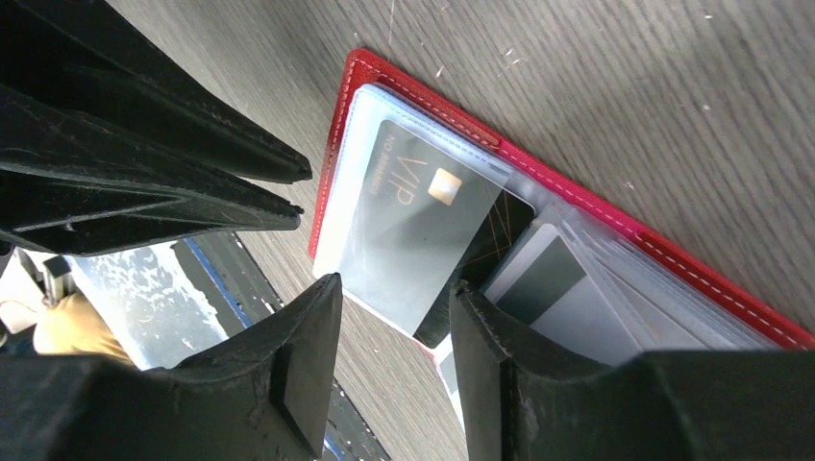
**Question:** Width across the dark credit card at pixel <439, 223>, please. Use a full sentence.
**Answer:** The real-world width of the dark credit card at pixel <439, 223> is close to 2.1 inches.

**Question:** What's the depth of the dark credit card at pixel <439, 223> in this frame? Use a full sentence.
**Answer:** In camera coordinates, the dark credit card at pixel <439, 223> has a depth of 5.4 inches.

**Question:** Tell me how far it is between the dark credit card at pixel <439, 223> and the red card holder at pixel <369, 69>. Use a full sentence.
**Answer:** The straight-line distance between the dark credit card at pixel <439, 223> and the red card holder at pixel <369, 69> is 2.2 inches.

